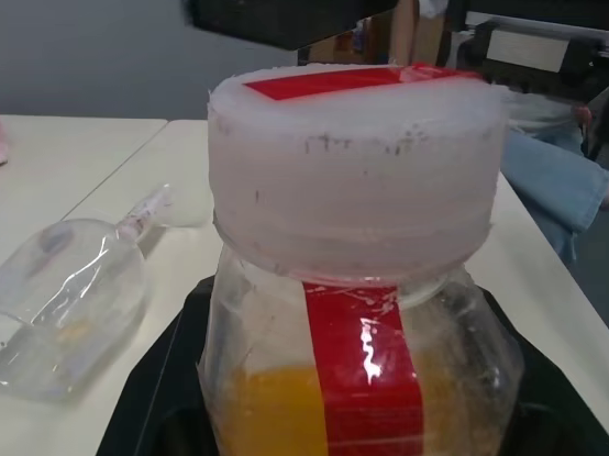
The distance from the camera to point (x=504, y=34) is 0.121 m.
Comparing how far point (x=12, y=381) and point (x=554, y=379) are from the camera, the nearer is point (x=554, y=379).
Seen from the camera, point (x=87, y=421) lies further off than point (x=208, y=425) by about 0.149 m.
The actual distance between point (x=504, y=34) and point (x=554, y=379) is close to 0.094 m.
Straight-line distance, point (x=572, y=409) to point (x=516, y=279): 0.278 m.
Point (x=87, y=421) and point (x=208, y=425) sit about 0.190 m from each other.
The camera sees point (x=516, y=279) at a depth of 0.316 m.
